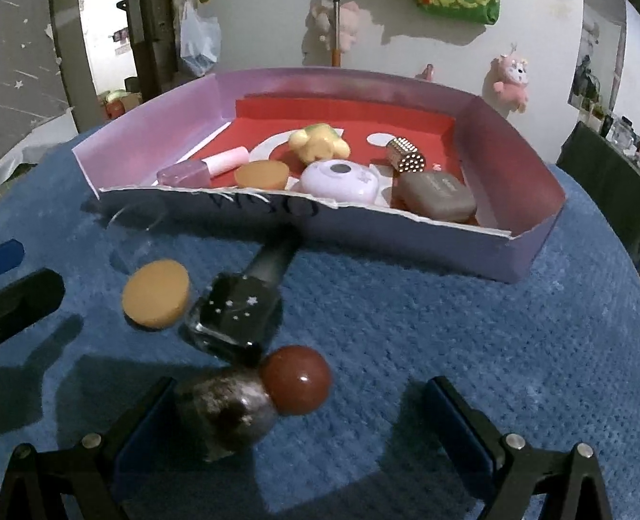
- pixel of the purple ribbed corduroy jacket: No purple ribbed corduroy jacket visible
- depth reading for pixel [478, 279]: 6.0 inches
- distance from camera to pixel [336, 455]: 3.5 inches
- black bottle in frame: Yes
